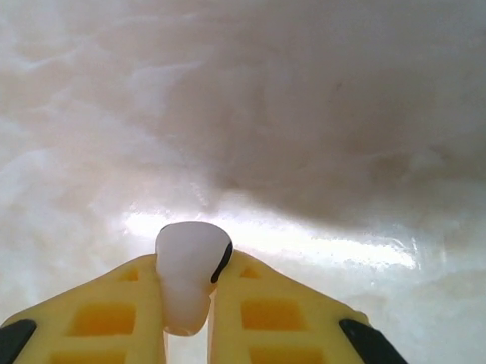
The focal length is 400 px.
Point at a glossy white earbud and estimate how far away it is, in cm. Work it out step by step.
Position in the image: (193, 251)
Edge pixels: (194, 222), (194, 333)
Span in the image = 333 - 222 = 111 px
Actual span ≈ 2.4 cm
Distance = focal length · actual span / span in the image = 400 · 2.4 / 111 = 8.6 cm
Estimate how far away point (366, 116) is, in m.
0.093
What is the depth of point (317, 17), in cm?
9.0
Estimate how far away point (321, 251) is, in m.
0.107
